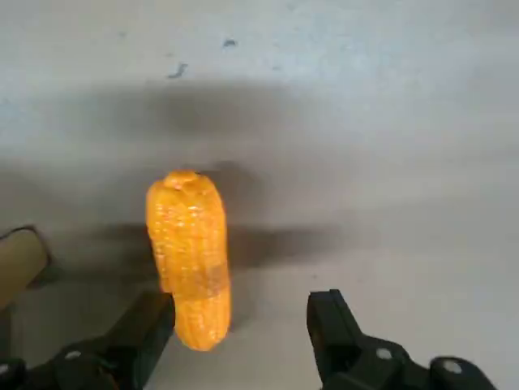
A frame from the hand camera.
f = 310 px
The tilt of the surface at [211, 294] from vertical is 58°.
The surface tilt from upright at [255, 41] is 90°.
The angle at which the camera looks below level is 72°.
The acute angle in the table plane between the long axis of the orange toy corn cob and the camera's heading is 2°.
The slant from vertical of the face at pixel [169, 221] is 78°.
